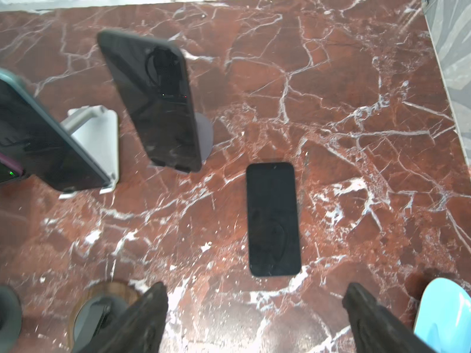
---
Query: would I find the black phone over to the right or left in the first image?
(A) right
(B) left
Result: (B)
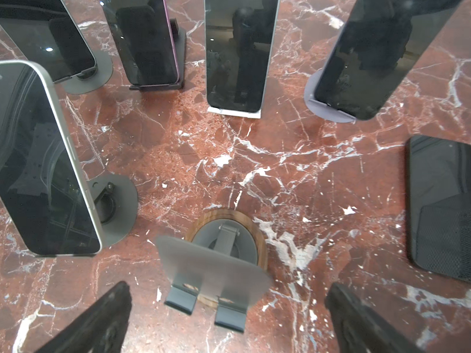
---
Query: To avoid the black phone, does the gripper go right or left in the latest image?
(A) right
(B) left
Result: (B)
